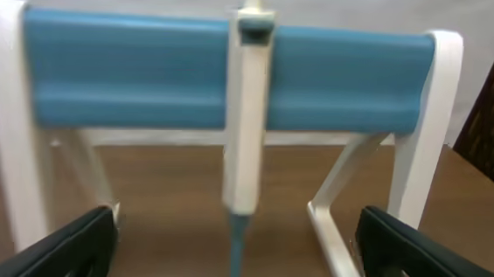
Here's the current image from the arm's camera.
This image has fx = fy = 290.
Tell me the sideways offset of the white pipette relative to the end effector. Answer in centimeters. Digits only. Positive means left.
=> -0.5
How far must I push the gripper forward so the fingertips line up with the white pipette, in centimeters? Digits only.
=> 8.8
